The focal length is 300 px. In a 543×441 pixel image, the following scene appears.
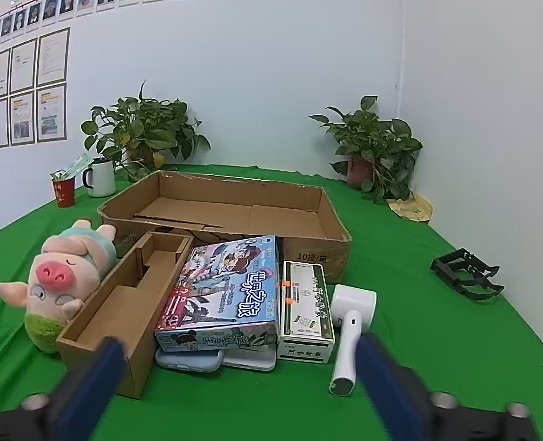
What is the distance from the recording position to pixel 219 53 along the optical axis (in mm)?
1160

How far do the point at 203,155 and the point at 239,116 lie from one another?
251 mm

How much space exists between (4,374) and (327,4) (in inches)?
57.88

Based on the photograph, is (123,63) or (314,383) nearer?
(314,383)

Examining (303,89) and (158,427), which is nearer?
(158,427)

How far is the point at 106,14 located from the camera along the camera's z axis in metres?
1.265

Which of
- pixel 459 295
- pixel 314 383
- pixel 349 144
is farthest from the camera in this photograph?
pixel 349 144

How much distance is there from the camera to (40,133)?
5.105 ft

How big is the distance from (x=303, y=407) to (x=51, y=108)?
2133mm

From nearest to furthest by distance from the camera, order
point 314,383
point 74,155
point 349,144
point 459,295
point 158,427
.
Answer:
point 158,427 → point 314,383 → point 459,295 → point 349,144 → point 74,155

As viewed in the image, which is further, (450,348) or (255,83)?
(255,83)

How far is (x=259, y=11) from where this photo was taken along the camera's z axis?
1.051 m

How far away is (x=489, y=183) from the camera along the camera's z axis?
48.9 cm

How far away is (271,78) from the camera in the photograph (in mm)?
1168

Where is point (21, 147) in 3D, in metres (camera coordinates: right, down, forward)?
(-1.753, -0.592, 1.576)

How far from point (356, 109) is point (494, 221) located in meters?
0.861

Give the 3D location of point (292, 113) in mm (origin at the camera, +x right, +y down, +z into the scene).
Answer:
(96, -453, 1228)

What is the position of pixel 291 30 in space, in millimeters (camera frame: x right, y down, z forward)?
(103, -790, 1077)

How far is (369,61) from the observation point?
1107 millimetres

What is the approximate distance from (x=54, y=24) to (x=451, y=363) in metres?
2.434

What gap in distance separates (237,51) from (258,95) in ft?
0.714

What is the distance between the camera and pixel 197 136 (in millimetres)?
1324

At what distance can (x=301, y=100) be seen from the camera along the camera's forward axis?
1.196 metres
